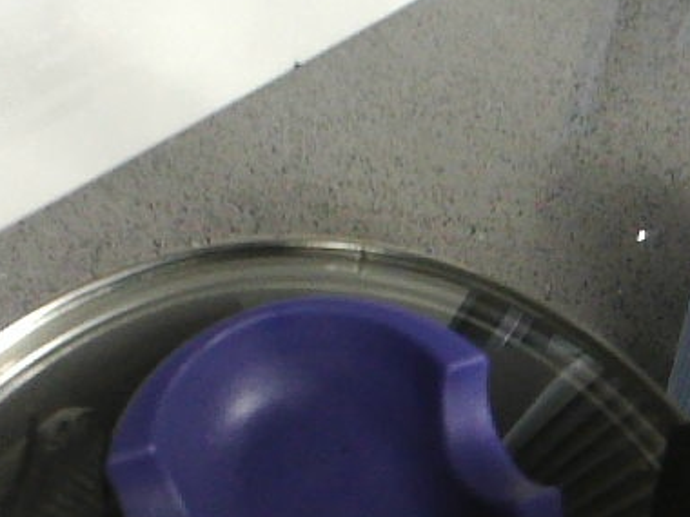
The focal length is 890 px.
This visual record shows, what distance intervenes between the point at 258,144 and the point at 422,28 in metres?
0.136

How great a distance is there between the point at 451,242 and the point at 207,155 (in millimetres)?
126

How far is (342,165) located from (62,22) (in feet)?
0.476

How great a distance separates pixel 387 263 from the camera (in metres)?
0.209

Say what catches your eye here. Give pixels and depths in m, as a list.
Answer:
- blue knob (325, 499): 0.131 m

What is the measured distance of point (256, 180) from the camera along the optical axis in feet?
1.405

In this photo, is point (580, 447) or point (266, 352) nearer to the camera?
point (266, 352)

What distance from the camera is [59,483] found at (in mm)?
97

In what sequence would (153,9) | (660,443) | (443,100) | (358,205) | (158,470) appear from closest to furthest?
(158,470), (660,443), (153,9), (358,205), (443,100)

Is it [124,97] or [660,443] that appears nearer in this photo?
[660,443]

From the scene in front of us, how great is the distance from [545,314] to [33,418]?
4.35 inches

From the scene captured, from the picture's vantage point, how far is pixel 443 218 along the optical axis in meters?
0.420

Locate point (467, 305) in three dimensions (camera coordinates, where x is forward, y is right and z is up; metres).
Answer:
(0.206, 0.028, -0.011)

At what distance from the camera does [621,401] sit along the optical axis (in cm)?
19.1

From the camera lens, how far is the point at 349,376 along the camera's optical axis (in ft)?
0.454

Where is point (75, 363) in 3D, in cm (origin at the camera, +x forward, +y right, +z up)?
(19.1, -5.6, -2.2)

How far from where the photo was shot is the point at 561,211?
1.398ft

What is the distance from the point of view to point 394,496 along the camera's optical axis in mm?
131
